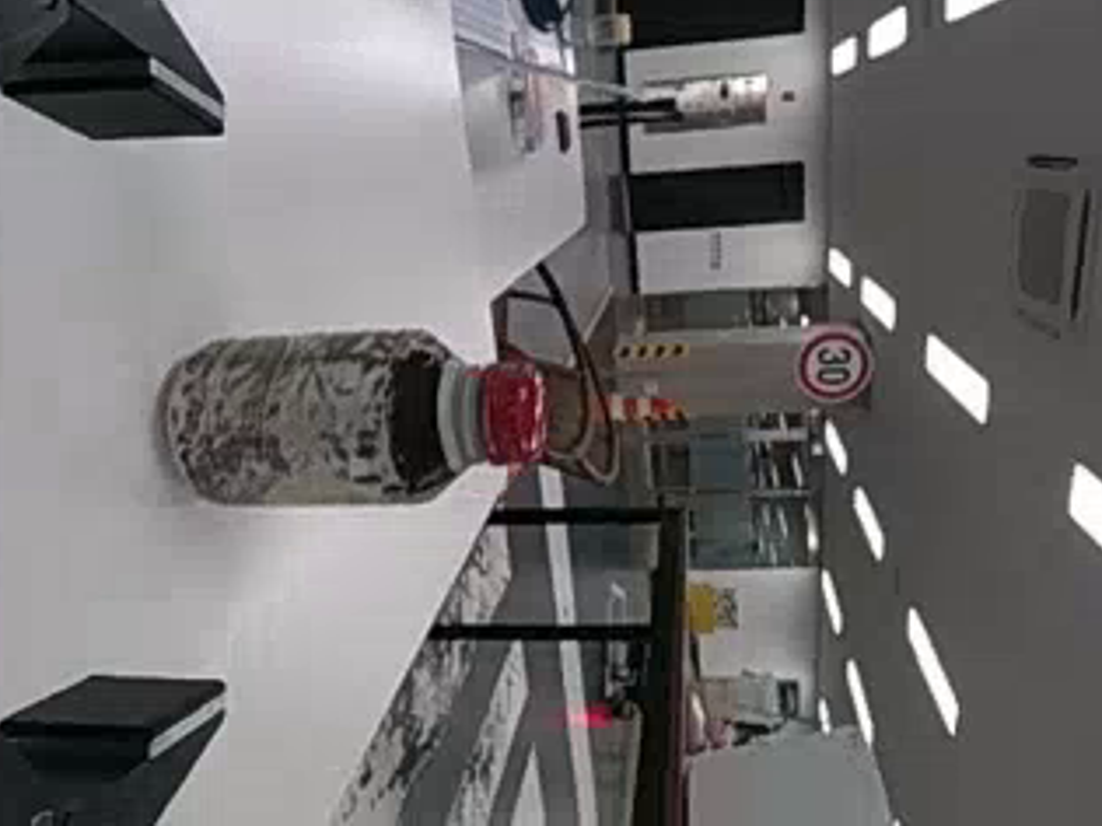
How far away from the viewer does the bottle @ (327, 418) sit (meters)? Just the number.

0.258

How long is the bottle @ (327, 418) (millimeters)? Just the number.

135

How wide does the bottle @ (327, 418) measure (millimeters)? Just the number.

60

